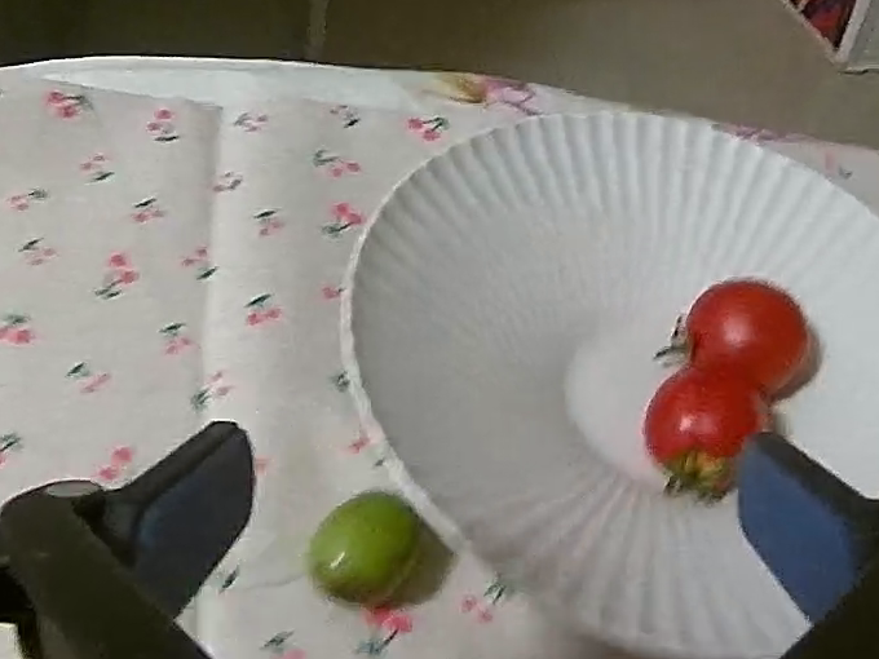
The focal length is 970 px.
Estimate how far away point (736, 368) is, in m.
0.289
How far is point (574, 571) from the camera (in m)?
0.228
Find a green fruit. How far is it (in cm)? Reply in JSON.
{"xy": [367, 548], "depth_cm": 23.5}
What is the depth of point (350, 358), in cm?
25.1
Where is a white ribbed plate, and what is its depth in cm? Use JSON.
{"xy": [526, 244], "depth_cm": 32.3}
